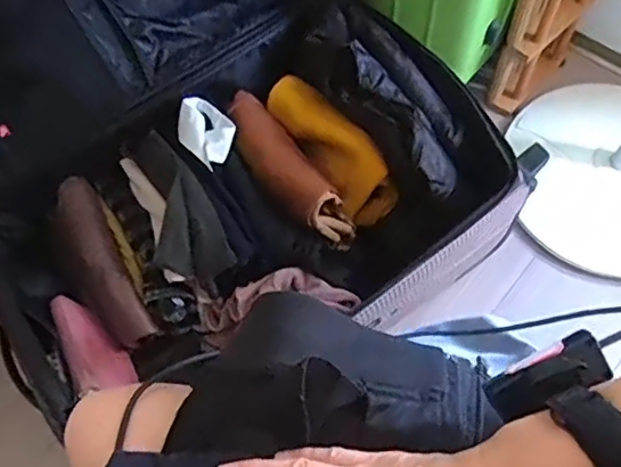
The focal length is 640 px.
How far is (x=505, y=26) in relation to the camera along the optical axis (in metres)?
1.010

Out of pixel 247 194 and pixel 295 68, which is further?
pixel 295 68

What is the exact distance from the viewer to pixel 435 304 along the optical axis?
1099mm

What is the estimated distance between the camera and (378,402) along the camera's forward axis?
15.95 inches

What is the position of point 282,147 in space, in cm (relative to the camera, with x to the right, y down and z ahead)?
(-4.2, -12.8, 95.4)

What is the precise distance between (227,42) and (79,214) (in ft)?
1.123

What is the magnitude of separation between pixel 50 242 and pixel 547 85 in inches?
37.77

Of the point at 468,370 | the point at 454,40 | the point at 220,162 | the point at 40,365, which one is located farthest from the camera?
the point at 454,40

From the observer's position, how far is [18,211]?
0.959 m

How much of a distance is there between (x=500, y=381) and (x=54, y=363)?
25.62 inches

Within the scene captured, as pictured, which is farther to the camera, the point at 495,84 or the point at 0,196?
the point at 495,84

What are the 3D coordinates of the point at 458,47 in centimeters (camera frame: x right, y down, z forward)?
(23.9, -30.1, 103.4)

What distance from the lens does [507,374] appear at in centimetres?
37.7

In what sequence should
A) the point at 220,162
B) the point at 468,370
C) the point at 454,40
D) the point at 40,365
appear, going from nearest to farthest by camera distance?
1. the point at 468,370
2. the point at 40,365
3. the point at 220,162
4. the point at 454,40

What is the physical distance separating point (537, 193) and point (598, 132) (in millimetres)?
157

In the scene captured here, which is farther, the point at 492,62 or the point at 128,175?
the point at 492,62

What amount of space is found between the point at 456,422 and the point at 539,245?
2.386 ft

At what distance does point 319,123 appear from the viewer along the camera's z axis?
0.960 metres

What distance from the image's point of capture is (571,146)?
1098 mm

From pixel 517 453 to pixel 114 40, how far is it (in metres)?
0.825

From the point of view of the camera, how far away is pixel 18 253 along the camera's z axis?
95.6 centimetres

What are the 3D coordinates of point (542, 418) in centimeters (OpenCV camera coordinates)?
(12.1, 9.6, 33.3)

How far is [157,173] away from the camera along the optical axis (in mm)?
955
